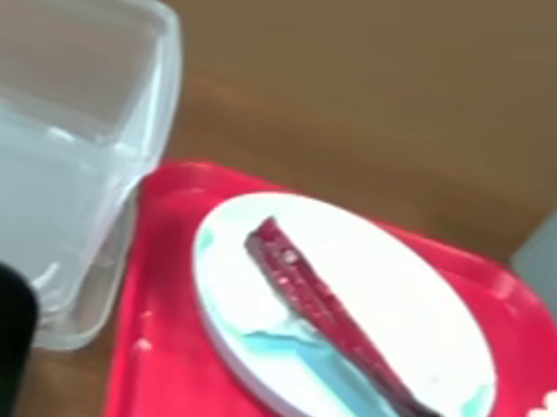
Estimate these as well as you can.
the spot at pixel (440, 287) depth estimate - 47.7 cm
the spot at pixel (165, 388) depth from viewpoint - 34.2 cm
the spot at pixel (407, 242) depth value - 52.4 cm
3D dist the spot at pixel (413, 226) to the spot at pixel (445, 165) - 14.7 cm
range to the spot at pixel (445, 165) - 70.0 cm
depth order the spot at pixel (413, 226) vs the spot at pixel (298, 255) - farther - the spot at pixel (413, 226)
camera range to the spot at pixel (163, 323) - 37.2 cm
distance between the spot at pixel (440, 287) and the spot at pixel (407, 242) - 5.6 cm
